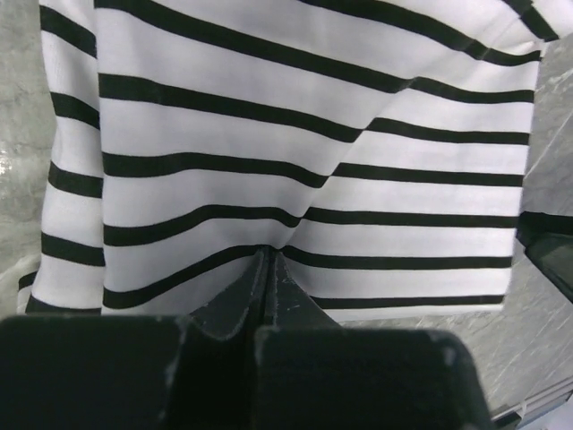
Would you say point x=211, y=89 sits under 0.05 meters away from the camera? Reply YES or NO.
NO
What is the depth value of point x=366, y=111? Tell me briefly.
About 0.129 meters from the camera.
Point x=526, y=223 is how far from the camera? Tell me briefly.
0.208 meters from the camera.
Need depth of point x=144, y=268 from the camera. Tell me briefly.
0.116 meters, roughly.
